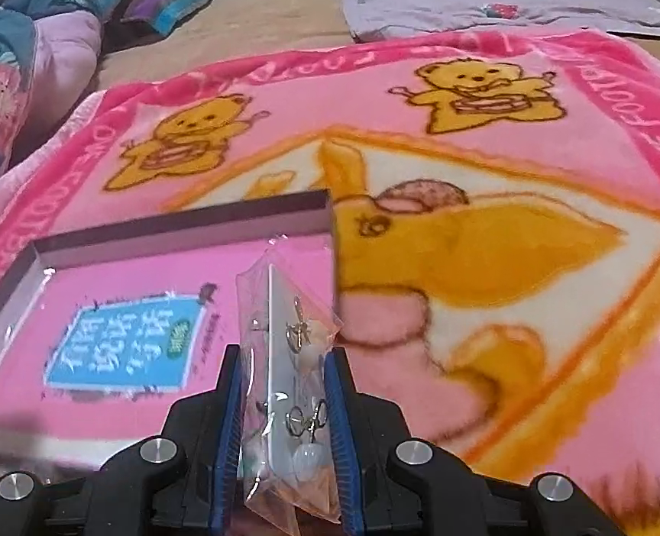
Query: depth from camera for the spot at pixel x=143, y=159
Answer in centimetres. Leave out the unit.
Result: 55.1
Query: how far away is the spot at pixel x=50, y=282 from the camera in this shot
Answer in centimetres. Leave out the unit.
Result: 39.9
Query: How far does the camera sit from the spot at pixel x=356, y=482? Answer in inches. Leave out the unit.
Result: 3.1
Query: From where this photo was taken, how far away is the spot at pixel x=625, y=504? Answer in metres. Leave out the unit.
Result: 0.177
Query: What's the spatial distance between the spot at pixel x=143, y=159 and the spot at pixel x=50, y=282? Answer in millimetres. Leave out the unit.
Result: 219
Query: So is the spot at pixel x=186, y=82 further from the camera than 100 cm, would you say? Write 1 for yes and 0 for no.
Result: 0
